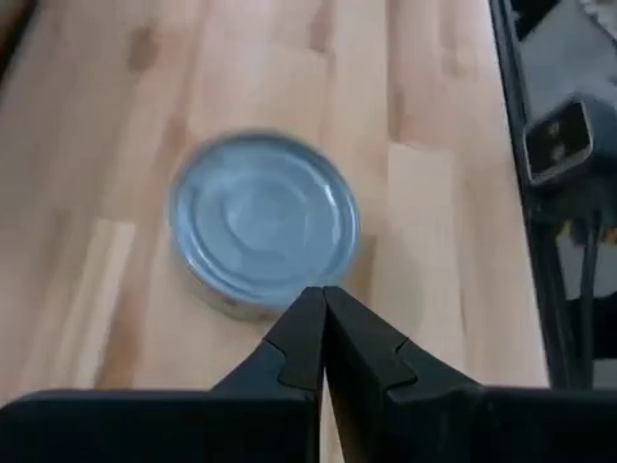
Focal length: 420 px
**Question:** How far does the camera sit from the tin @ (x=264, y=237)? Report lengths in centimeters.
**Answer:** 17.9 cm

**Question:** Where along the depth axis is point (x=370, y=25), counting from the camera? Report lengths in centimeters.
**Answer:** 30.1 cm

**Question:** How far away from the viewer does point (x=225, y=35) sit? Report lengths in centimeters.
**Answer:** 26.0 cm

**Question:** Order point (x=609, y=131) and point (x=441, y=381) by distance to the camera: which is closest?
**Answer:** point (x=441, y=381)

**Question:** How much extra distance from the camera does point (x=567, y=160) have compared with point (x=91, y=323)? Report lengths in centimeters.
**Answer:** 7.0 cm

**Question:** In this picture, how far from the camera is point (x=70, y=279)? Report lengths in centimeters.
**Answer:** 17.8 cm

